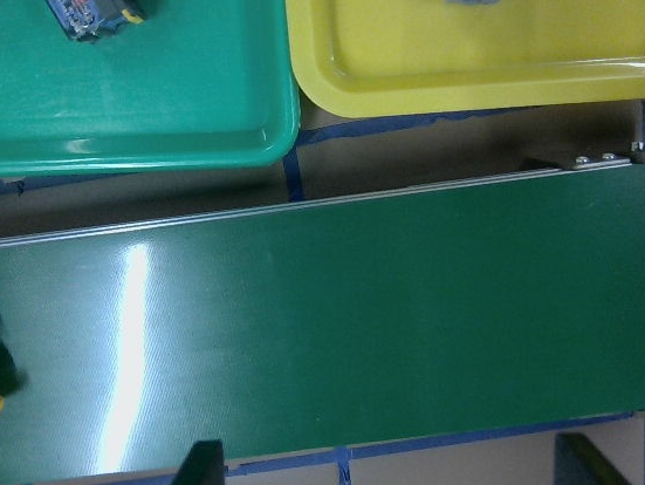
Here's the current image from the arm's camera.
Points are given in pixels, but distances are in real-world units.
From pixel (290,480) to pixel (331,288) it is 0.20 m.
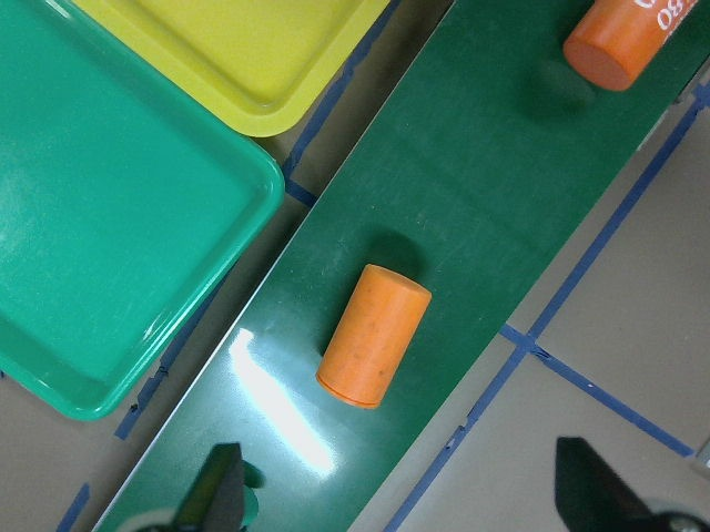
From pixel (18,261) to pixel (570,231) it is 0.41 m.
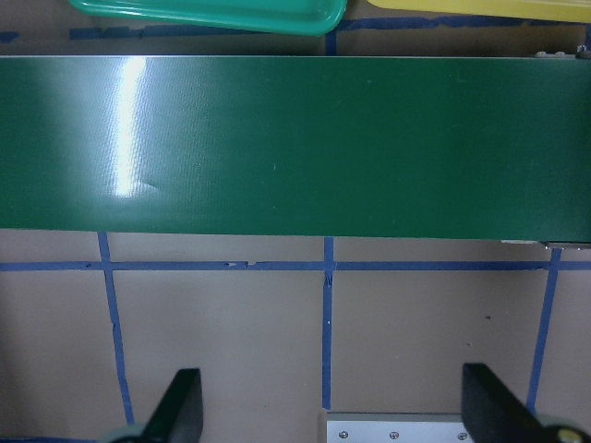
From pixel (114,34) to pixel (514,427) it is 0.45 m.
